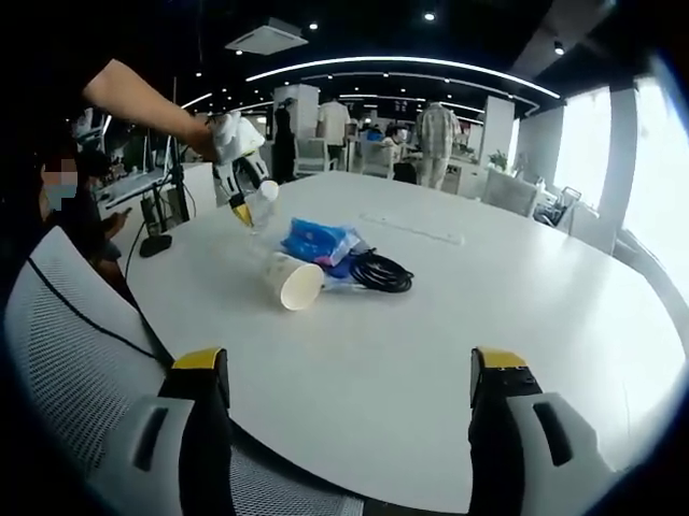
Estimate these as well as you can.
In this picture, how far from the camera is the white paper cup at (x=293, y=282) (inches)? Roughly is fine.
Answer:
Approximately 12 in
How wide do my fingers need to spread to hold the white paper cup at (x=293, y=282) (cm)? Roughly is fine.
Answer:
Approximately 9 cm
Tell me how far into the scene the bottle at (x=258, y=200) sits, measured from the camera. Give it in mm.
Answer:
Approximately 356 mm
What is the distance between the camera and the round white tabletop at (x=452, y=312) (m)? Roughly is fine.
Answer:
Approximately 0.33 m
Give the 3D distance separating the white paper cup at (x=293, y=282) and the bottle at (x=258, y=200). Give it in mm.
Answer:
Approximately 158 mm
